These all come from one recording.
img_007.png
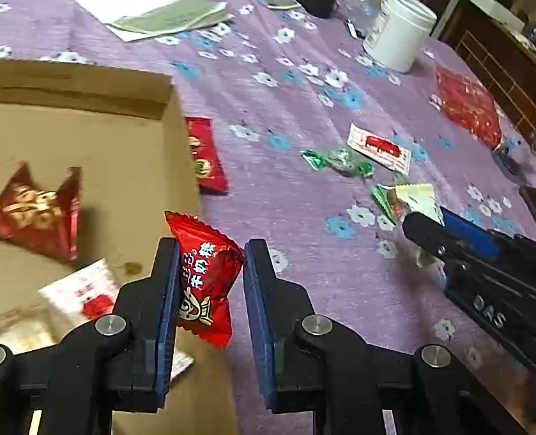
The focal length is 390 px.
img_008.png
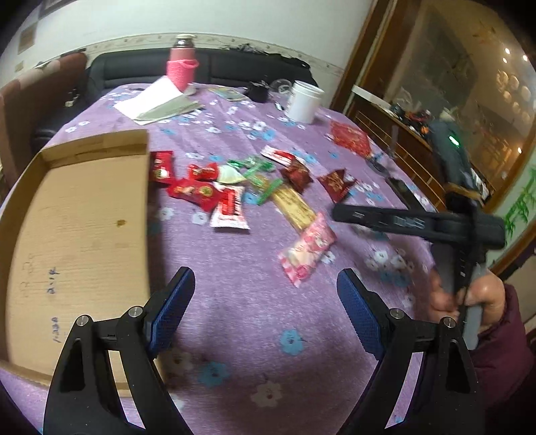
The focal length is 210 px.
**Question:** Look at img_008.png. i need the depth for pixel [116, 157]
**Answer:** Roughly 23.9 centimetres.

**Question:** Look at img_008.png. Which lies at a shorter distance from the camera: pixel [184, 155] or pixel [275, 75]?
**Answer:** Pixel [184, 155] is closer.

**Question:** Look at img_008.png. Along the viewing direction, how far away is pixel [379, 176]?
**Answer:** Maybe 43.5 centimetres.

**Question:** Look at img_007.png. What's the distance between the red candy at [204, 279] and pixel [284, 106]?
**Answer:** ~28.6 centimetres

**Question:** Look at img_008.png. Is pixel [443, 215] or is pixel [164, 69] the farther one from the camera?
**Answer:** Pixel [164, 69], I'd say.

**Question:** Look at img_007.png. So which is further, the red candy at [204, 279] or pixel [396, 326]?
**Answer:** Pixel [396, 326] is the more distant one.

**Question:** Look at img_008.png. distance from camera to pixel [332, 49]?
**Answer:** That's 134.8 centimetres.

